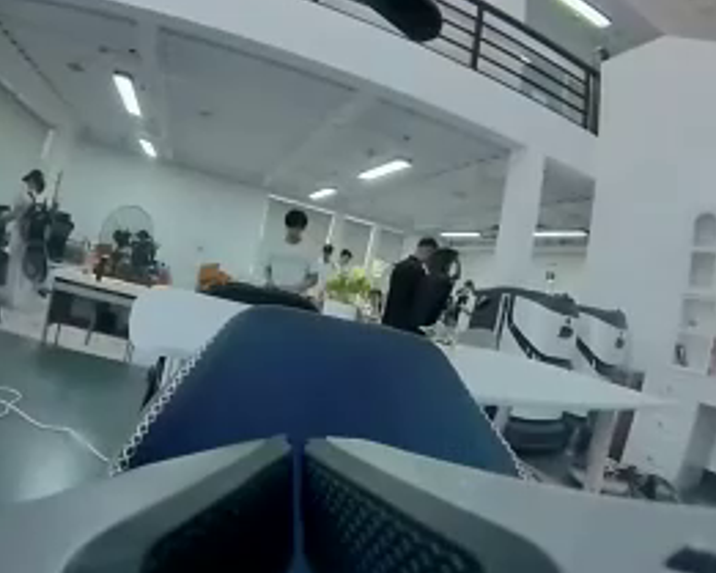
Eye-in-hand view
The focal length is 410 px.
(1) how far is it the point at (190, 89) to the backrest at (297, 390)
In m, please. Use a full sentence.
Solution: The distance from the point at (190, 89) to the backrest at (297, 390) is 4.27 m.
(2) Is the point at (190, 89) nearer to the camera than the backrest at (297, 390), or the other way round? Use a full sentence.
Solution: Weighing the backrest at (297, 390) against the point at (190, 89) for camera distance, the nearer is the backrest at (297, 390).
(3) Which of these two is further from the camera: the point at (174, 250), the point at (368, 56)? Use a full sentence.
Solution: In this photo, of the point at (174, 250) and the point at (368, 56), the more distant one is the point at (174, 250).
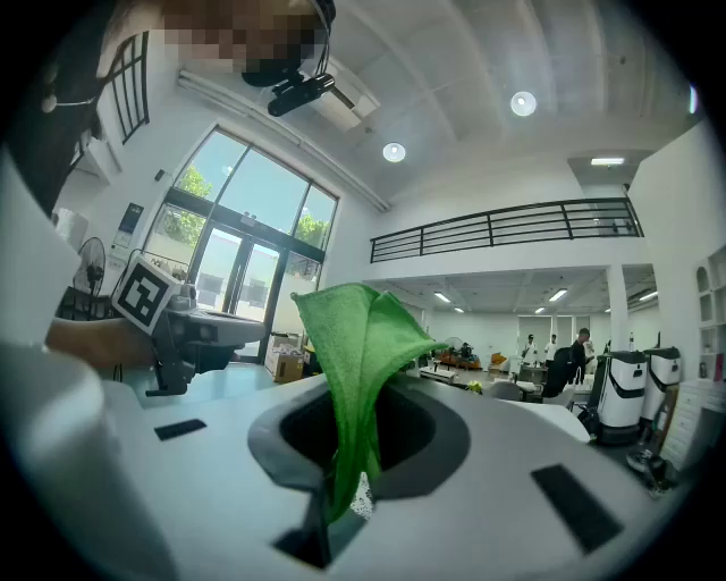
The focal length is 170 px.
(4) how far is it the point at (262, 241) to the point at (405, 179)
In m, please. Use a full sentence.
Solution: The distance from the point at (262, 241) to the point at (405, 179) is 4.22 m.
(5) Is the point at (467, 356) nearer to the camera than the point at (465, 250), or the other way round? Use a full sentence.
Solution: Weighing the point at (465, 250) against the point at (467, 356) for camera distance, the nearer is the point at (465, 250).
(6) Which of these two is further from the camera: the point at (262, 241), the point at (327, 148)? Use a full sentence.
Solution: In this photo, of the point at (262, 241) and the point at (327, 148), the more distant one is the point at (327, 148).
